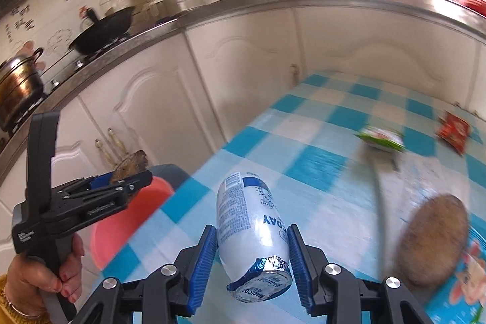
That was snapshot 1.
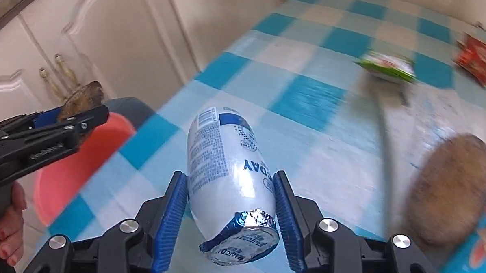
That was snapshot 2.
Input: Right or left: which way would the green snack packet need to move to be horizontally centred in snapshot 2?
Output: left
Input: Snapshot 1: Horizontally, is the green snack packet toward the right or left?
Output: right
